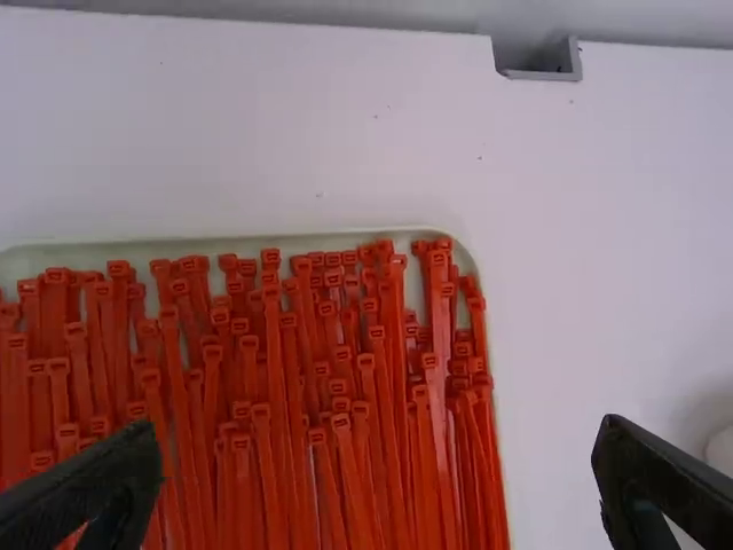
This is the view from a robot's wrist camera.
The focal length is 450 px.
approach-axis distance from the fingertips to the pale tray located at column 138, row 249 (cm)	14.1
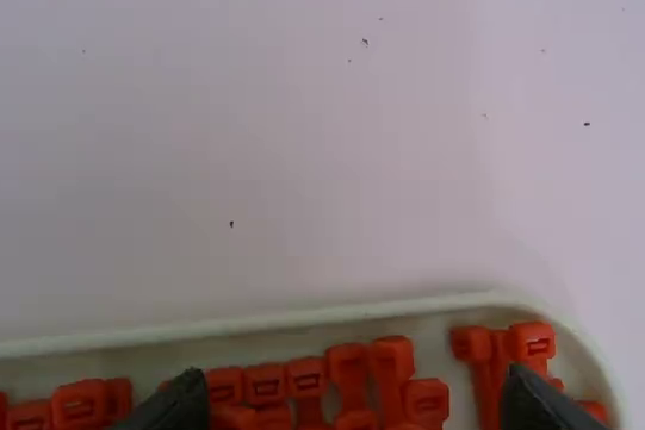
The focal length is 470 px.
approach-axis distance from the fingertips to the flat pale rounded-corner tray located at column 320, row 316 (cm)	1.6
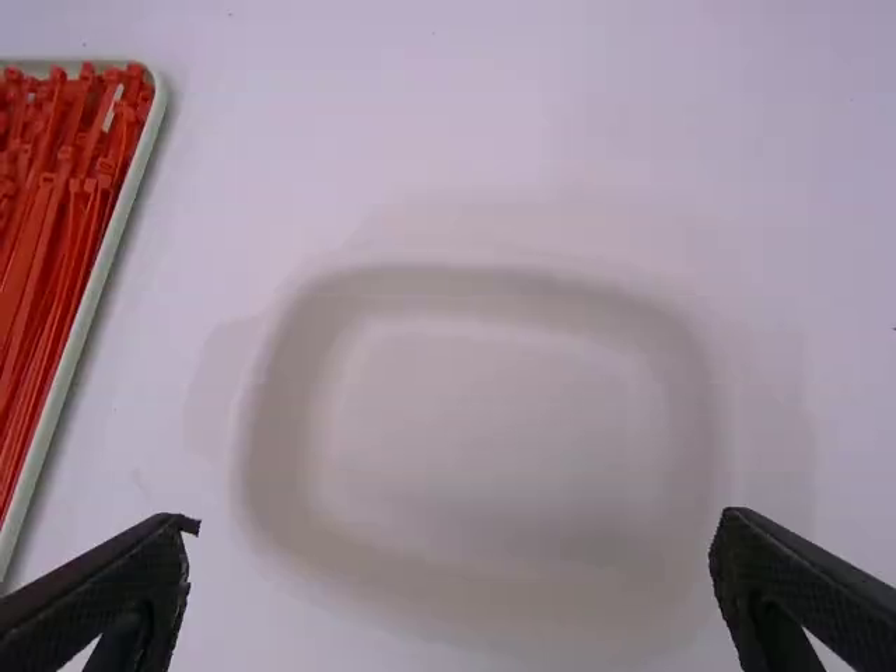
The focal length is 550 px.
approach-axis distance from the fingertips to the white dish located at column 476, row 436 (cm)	13.2
